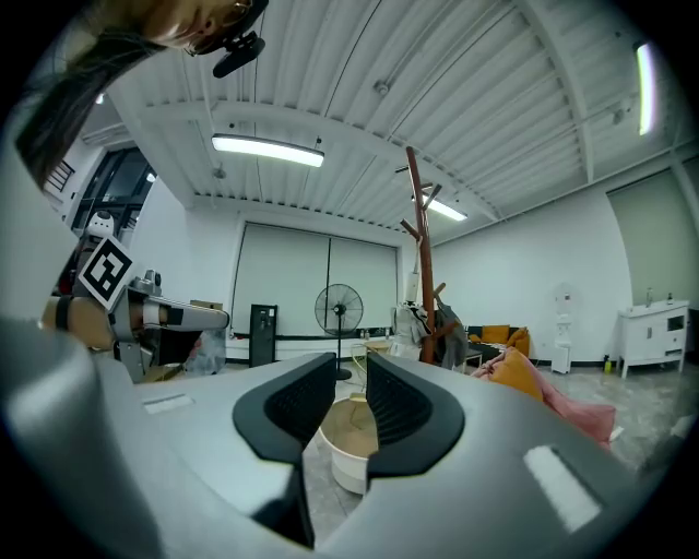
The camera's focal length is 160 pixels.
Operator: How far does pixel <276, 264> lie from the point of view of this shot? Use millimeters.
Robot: About 2983 mm
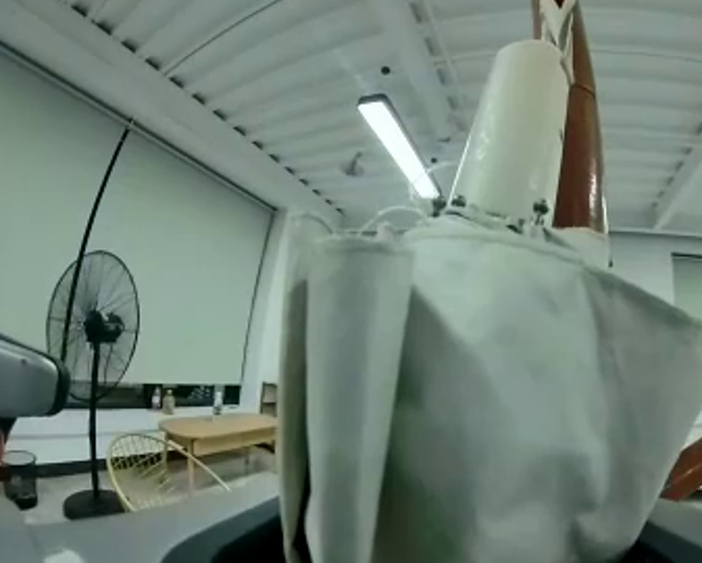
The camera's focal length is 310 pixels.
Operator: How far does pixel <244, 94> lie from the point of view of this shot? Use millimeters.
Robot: About 2424 mm
